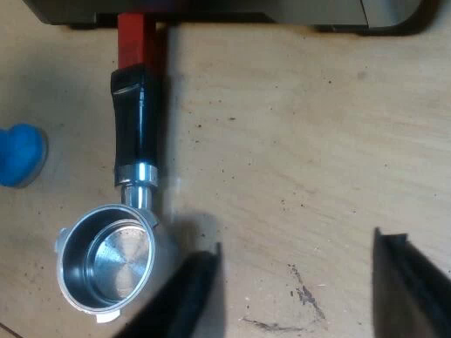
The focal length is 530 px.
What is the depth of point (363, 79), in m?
0.288
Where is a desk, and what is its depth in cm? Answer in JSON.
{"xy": [349, 130], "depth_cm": 28.1}
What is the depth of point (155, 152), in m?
0.336
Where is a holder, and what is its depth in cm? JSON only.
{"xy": [108, 257], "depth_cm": 30.4}
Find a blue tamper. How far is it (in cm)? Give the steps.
Position in the image: (18, 154)
Edges: (24, 124), (24, 186)
Apparent size = 186 - 124 = 62 px
True size ≈ 4.9 cm
Depth = focal length · true size / apparent size = 530 · 4.9 / 62 = 41.9 cm
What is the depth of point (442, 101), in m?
0.261
